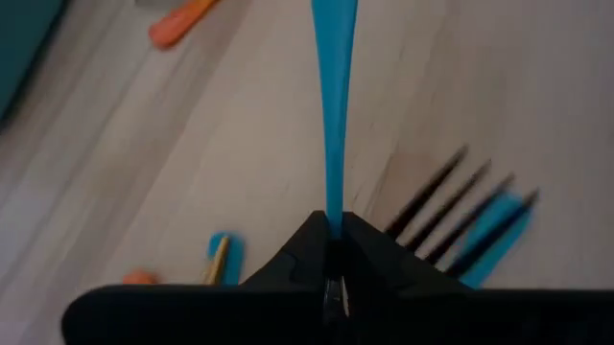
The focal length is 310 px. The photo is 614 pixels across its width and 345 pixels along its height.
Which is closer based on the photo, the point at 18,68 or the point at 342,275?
the point at 342,275

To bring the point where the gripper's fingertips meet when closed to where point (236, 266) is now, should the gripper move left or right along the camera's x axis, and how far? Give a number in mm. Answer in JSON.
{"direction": "left", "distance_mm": 44}

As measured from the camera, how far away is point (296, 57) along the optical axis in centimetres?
17.2

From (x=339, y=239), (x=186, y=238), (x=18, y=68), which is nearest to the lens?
(x=339, y=239)

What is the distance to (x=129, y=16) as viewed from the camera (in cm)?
20.1

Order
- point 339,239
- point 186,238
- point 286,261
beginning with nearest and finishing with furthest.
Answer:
point 286,261
point 339,239
point 186,238

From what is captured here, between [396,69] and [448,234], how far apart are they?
8.6 centimetres

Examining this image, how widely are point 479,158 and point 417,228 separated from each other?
44 millimetres

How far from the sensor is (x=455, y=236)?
13.3 centimetres

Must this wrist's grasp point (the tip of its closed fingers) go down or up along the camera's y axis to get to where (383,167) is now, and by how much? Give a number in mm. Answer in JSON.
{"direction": "up", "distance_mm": 23}

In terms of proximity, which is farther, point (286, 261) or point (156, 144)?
point (156, 144)

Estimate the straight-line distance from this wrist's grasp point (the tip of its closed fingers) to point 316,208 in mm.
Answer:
37

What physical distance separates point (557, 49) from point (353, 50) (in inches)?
3.93

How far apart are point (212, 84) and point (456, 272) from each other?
155 mm

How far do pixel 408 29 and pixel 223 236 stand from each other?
145mm

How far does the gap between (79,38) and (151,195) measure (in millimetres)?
128

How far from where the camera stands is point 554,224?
5.07 inches

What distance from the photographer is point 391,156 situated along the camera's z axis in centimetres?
14.8

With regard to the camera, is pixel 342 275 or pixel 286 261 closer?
pixel 286 261

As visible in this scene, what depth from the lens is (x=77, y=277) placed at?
6.06 inches

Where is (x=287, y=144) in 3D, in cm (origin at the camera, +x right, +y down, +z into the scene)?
(-1.1, -1.6, 15.8)

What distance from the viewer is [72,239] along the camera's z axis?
0.16 metres

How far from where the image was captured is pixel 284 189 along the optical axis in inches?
5.94

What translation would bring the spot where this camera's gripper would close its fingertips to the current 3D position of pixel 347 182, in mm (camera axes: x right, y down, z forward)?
(8, -16, 38)

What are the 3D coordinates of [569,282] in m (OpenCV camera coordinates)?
(0.103, 0.043, 0.122)

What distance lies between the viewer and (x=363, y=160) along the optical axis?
5.88 inches

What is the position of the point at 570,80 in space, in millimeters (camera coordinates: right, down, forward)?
(124, -45, 146)
